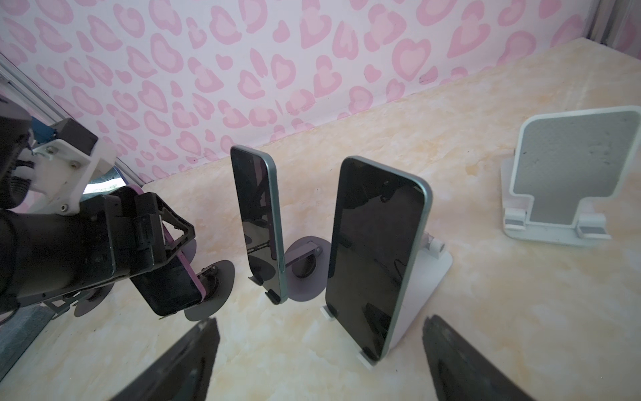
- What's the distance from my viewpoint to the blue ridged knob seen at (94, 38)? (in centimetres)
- I don't see the blue ridged knob anywhere in the frame.
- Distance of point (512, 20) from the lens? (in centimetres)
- Point (512, 20) appears at a camera distance of 39.8 centimeters.
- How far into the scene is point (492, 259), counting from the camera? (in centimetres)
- The range from the camera to point (492, 259) is 21.6 centimeters.
